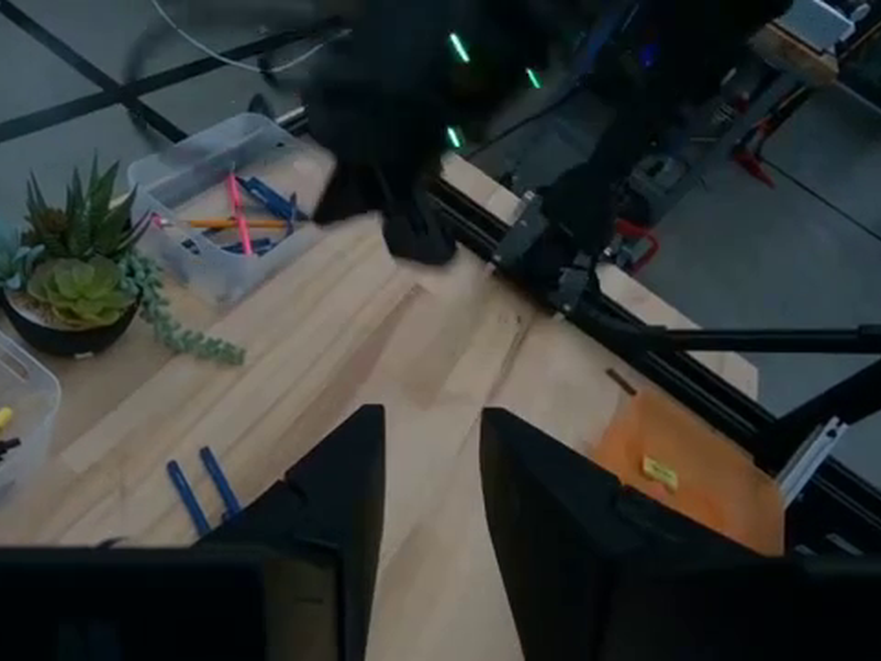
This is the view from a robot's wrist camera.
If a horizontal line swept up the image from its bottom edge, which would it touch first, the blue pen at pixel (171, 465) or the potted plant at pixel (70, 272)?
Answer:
the blue pen
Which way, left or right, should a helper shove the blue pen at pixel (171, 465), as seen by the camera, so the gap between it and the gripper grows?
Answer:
left
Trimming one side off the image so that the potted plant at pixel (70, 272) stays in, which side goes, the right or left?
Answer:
right
